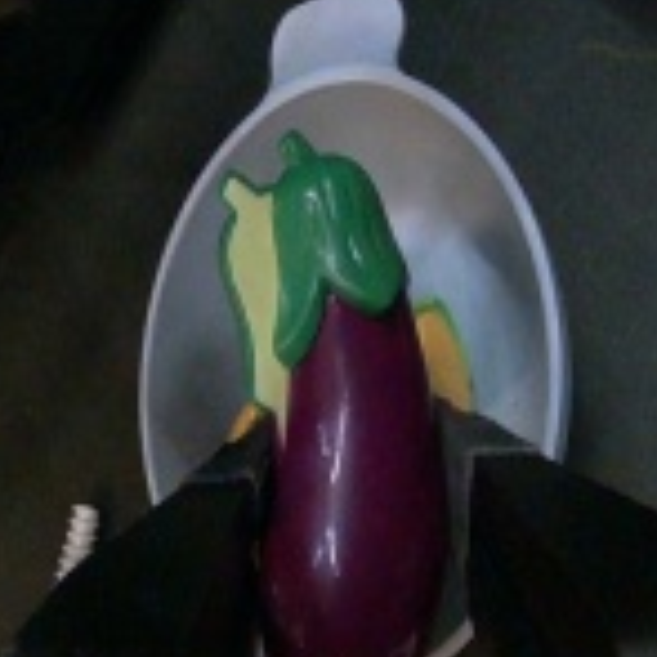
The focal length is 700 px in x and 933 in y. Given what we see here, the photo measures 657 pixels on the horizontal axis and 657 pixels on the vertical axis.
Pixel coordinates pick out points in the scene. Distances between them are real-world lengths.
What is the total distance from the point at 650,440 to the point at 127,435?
191 millimetres

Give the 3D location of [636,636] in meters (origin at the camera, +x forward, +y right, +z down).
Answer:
(0.072, 0.032, 0.024)

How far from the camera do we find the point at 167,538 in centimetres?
9.5

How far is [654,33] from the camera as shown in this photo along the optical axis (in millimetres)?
203

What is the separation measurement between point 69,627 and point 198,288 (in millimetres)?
145

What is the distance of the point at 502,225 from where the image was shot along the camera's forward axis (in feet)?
0.597

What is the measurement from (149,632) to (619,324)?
0.159 meters

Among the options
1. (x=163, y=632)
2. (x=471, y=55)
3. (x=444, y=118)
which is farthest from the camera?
(x=471, y=55)

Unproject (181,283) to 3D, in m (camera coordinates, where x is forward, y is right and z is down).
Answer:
(0.215, -0.045, -0.010)

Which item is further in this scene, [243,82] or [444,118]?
[243,82]

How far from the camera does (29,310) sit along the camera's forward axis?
1.051 ft

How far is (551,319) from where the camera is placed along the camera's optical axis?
157mm

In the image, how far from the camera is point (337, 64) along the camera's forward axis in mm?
195

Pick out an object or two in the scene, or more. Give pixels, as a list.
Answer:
- purple eggplant (350, 498)
- pale grey bowl (502, 221)

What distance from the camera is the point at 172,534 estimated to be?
0.315 ft

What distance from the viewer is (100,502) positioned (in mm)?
283

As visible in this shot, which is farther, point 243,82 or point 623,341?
point 243,82

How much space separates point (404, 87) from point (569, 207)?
0.064 metres
